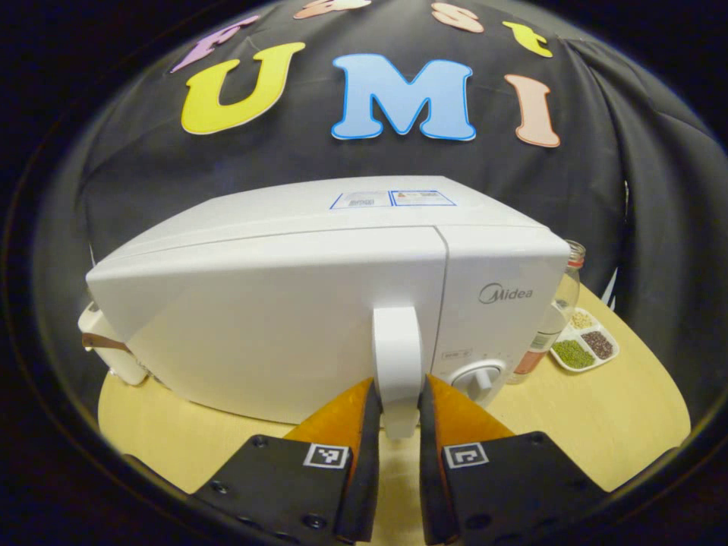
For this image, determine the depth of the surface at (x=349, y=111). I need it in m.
Approximately 0.46 meters.

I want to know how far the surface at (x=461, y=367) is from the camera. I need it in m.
0.14 meters, roughly.

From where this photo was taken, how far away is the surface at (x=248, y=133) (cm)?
Looks like 45 centimeters.

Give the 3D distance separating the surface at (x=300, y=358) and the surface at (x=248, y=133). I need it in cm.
Best guess: 60 centimeters.

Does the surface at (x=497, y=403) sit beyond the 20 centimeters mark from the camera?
Yes

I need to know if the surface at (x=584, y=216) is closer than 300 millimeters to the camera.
No

